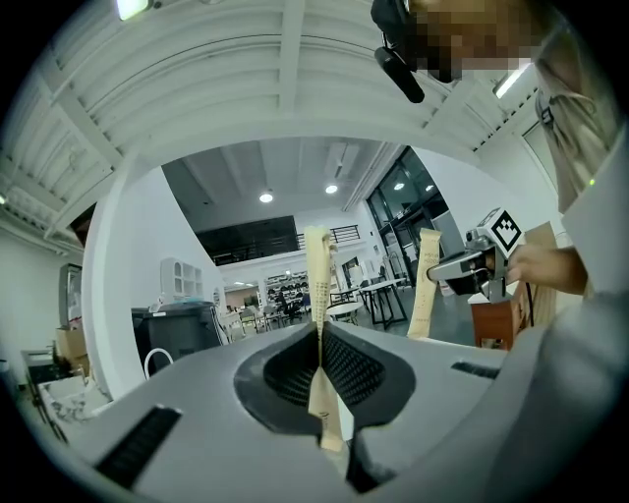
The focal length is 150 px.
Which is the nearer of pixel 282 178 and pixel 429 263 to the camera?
pixel 429 263

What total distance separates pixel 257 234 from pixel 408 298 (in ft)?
25.962

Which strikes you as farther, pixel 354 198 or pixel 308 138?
pixel 354 198

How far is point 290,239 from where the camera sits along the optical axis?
7545mm

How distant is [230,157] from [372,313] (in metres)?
6.958

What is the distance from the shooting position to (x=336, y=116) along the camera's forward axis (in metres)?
1.104

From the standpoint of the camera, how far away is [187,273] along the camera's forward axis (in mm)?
2311

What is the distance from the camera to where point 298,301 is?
639.4 centimetres

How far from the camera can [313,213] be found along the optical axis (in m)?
7.766

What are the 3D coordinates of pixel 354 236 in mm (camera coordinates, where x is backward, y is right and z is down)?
(-7900, 2063, -717)

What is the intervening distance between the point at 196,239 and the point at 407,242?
6810 mm

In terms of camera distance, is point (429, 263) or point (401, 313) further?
point (401, 313)

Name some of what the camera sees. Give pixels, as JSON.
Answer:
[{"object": "thin tan paper strip", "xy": [317, 264]}]

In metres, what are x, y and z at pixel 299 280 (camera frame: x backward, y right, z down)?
(-6.688, -0.783, 1.429)

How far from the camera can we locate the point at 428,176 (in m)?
3.756

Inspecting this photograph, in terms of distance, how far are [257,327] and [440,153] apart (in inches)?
269.70

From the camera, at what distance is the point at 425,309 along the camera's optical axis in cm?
23.2

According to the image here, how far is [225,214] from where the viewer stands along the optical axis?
265.82 inches
